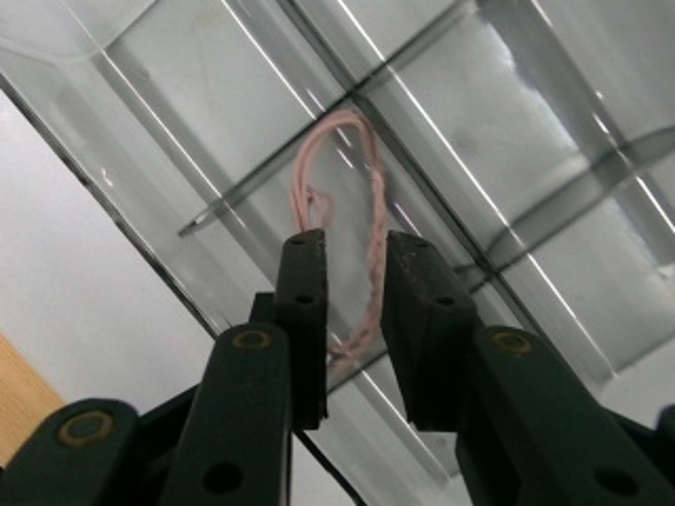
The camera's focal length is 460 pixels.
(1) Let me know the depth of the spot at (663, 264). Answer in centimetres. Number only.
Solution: 14.2
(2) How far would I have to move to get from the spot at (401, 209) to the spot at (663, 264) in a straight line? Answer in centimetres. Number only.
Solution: 8.1
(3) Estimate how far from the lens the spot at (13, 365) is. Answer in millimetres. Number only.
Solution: 177
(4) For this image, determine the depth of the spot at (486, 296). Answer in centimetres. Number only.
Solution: 14.5
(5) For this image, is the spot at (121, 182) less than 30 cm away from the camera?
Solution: Yes
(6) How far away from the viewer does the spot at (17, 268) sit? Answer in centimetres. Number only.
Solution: 14.7
